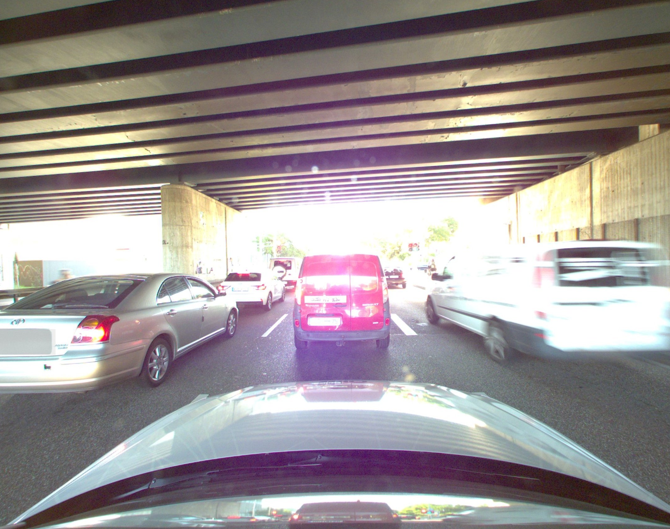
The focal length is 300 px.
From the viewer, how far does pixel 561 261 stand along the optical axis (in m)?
3.64

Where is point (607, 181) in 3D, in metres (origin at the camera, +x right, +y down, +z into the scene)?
(8.63, -2.60, 9.50)

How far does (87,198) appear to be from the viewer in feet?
53.9

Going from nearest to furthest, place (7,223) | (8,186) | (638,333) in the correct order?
(638,333), (8,186), (7,223)

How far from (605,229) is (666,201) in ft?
6.29

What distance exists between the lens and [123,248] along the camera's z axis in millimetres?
65093

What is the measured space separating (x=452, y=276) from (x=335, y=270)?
323cm

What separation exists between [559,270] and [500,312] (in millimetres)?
1157

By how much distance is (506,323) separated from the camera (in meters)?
4.53

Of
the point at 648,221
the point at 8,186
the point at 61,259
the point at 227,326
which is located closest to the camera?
the point at 227,326

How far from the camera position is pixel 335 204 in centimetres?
1903

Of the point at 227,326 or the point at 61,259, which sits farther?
the point at 61,259

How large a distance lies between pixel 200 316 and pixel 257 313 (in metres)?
4.71

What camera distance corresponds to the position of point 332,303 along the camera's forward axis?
5.19 meters

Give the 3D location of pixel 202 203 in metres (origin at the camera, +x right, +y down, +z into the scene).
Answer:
(-6.15, -2.76, 14.05)

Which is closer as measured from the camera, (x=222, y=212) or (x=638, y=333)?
(x=638, y=333)

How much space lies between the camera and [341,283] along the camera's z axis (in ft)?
17.0

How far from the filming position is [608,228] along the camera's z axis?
9.50 meters

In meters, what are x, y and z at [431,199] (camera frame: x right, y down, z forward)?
(5.84, -3.88, 18.38)

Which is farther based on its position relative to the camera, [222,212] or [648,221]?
[222,212]

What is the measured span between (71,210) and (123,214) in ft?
8.69

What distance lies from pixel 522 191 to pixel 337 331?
13228 millimetres

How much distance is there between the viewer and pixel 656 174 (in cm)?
800
